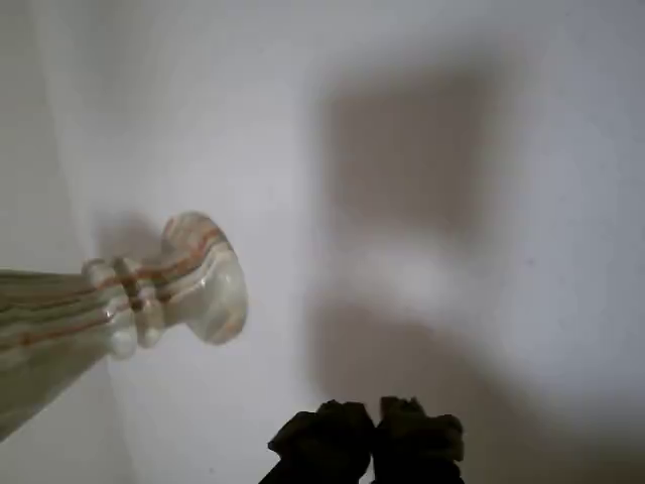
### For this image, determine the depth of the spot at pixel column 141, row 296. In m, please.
roughly 0.118 m

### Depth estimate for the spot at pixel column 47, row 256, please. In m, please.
roughly 0.270 m

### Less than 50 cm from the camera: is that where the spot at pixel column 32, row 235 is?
yes

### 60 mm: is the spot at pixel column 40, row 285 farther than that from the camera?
yes

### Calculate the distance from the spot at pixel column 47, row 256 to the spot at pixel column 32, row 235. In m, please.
roughly 0.019 m

